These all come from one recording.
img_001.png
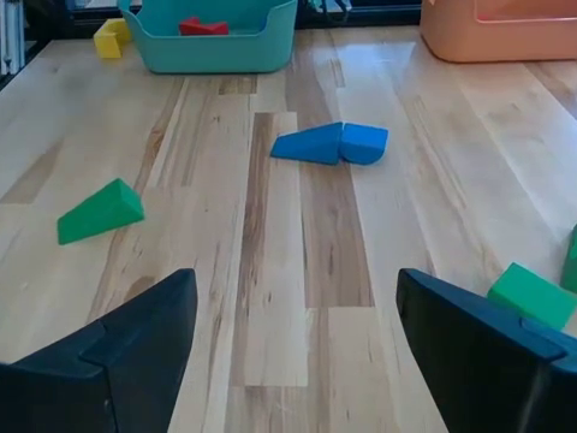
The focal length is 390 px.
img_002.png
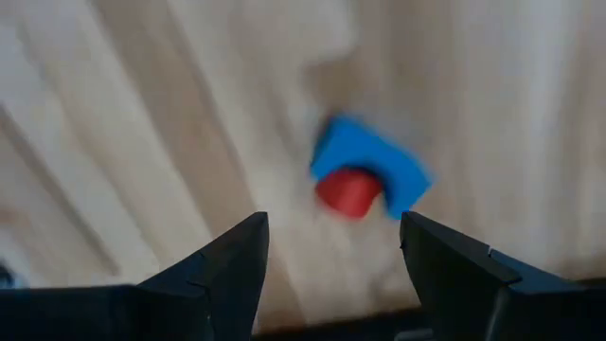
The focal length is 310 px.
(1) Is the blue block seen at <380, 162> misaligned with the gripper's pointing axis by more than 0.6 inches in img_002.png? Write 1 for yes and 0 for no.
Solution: 1
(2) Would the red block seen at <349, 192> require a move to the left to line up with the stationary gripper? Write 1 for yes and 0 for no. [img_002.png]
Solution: 1
